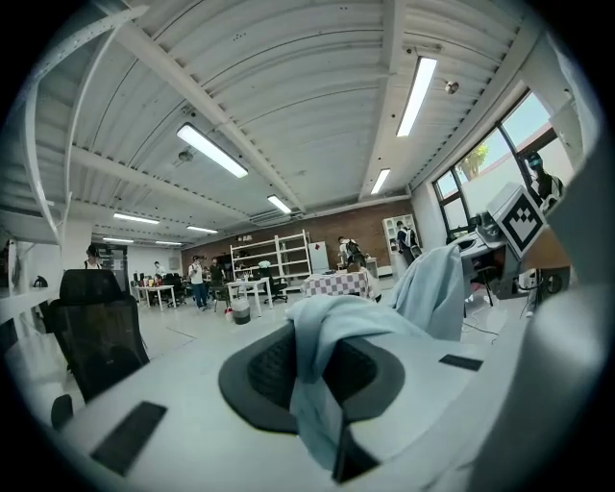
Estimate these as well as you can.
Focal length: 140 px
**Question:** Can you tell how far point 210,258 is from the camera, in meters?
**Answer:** I'd say 4.929 m.

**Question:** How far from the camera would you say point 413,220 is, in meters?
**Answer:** Estimated at 4.414 m.

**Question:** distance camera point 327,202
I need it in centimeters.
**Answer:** About 472.8 cm.

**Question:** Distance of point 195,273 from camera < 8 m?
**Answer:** yep

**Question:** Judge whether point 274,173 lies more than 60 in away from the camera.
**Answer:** yep

